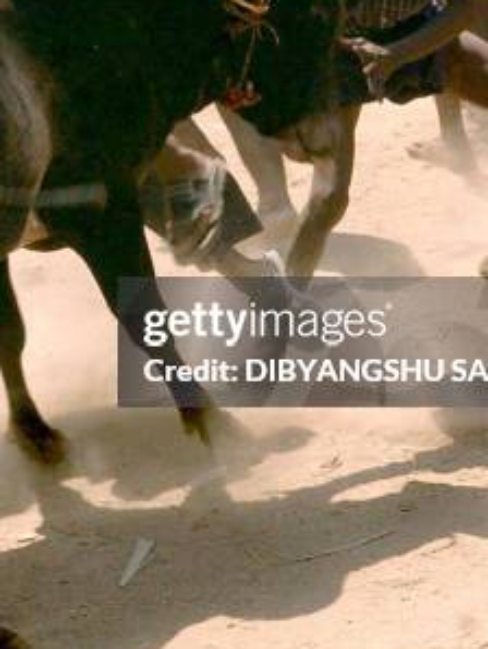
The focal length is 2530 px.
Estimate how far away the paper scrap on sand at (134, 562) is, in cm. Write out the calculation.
Edge pixels: (148, 538), (124, 587)
Physical span ≈ 13.5 cm
Span in pixels = √((148 − 124)² + (587 − 538)²) = 55 px
Distance = focal length × physical span ÷ span in pixels = 2530 × 13.5 ÷ 55 = 621.0 cm
